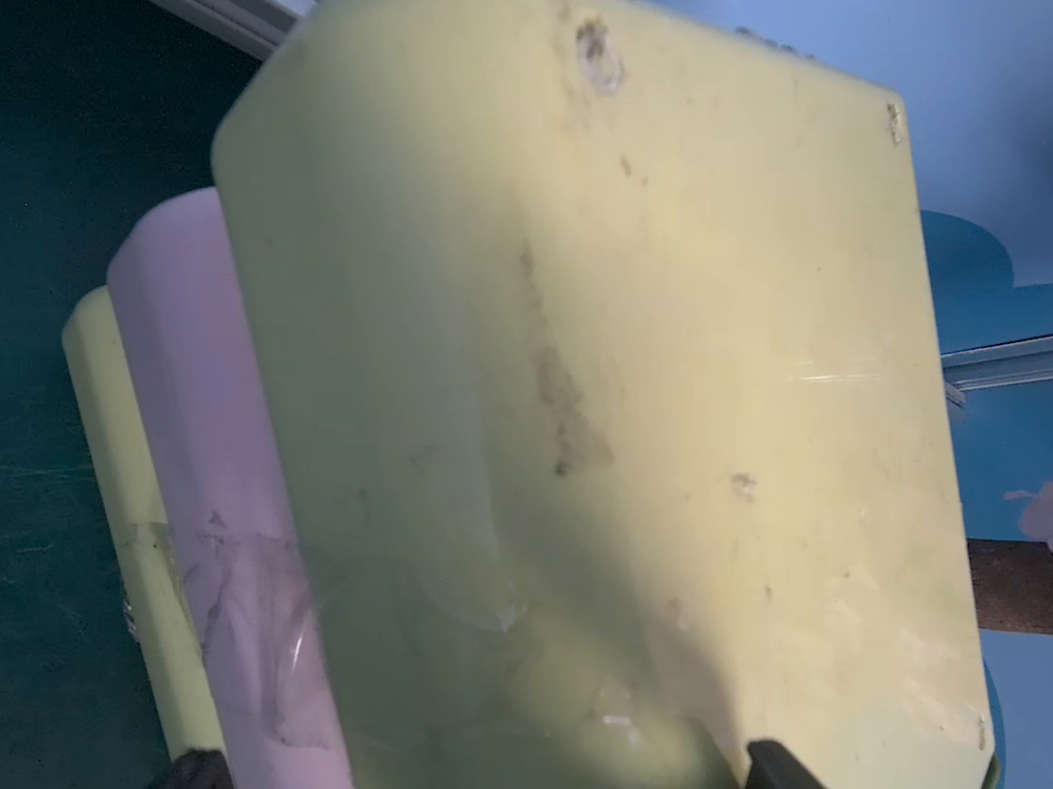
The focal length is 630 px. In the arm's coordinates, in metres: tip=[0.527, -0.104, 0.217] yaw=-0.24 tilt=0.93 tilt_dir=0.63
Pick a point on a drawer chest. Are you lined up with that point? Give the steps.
Drawer chest: pixel (573, 368)
Going straight down, the gripper lands at: (486, 721)
Offset right in the image ≈ -0.005 m, ignoring height (the point only appears right of the landing spot because of the viewpoint)
Offset up in the image ≈ 0.046 m
Image right, in the arm's axes = (cos(yaw), sin(yaw)) = (cos(-0.24), sin(-0.24)) = (0.971, -0.238)
Image up, in the arm's axes = (-sin(yaw), cos(yaw)) = (0.238, 0.971)
Move = offset right × image right + offset up × image up = -0.005 × (0.971, -0.238) + 0.046 × (0.238, 0.971) = (0.006, 0.046) m
Goal = tip + move = (0.527, -0.104) + (0.006, 0.046) = (0.533, -0.058) m
Distance to move = √(0.006² + 0.046²) = 0.046 m
Lined up (within 0.02 m)? 0.046 ≥ 0.02, so no
